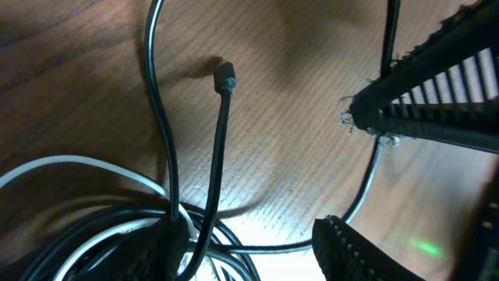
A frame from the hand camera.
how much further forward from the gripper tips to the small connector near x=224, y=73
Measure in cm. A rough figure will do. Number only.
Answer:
7
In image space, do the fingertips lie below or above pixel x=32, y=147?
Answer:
below
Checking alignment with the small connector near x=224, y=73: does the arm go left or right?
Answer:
left
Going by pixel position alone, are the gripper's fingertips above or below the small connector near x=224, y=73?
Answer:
below
